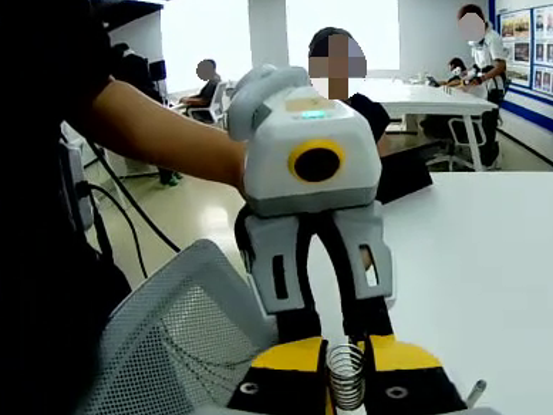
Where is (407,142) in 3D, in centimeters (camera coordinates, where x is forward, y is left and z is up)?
(321.0, -150.6, 76.4)

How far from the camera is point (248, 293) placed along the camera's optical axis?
34.2 cm

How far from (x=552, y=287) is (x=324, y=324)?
1.147 ft

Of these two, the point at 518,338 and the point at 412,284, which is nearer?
the point at 518,338

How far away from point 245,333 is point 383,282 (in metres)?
0.235

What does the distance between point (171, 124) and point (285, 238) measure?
0.191m

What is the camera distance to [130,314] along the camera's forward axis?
23.7 cm

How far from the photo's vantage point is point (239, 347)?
1.063 feet

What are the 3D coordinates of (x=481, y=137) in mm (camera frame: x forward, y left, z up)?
(1957, -1618, 576)

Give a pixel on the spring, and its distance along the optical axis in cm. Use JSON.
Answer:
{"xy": [346, 373], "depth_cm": 10.2}

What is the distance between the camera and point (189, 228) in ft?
7.644

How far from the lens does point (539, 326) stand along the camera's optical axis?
0.828ft

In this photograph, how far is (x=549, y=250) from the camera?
1.181 ft

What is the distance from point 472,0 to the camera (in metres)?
3.009

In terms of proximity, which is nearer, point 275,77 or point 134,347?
point 275,77

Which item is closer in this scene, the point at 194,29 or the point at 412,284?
the point at 412,284

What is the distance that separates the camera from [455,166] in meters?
2.341

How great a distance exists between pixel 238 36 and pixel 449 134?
3.702 metres
